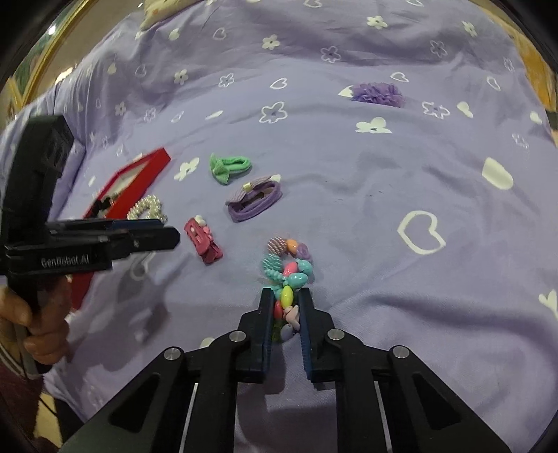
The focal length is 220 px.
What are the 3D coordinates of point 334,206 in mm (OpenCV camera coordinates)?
(39, -25, 161)

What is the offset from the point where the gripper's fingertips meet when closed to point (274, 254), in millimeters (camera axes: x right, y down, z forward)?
(-7, -26, 15)

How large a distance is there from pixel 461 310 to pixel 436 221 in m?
0.071

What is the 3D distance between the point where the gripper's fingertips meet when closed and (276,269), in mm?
19

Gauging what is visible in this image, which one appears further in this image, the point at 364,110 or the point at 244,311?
the point at 364,110

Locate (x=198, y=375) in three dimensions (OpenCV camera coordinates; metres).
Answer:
(-0.032, 0.051, 0.064)

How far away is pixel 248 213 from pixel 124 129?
2.016ft

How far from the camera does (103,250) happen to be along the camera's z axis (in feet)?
0.290

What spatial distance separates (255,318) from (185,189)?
205 mm

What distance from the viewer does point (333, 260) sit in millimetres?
133

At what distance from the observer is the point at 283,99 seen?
30.6 centimetres

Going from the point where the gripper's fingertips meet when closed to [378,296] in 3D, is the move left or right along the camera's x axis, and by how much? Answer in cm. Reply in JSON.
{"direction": "right", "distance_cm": 4.7}

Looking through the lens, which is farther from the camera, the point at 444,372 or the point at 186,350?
the point at 186,350

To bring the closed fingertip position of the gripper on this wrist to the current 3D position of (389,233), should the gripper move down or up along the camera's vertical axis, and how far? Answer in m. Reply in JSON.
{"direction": "up", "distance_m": 0.040}

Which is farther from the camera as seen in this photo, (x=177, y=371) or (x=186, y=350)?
(x=186, y=350)

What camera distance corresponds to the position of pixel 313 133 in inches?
8.89

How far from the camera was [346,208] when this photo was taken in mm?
156

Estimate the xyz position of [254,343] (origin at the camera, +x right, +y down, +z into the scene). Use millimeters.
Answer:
(-12, 42, 78)

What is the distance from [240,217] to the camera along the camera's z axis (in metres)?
0.179

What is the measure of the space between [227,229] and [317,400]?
0.479 feet

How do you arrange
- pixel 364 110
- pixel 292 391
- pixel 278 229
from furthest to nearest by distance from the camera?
1. pixel 364 110
2. pixel 278 229
3. pixel 292 391

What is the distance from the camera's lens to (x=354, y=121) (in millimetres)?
223

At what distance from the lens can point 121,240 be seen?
0.353 ft

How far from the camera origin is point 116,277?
18.1 cm

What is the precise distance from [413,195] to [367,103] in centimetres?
15.5

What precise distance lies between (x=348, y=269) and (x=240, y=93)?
0.416 metres

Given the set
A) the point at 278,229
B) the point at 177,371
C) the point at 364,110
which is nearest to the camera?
the point at 177,371
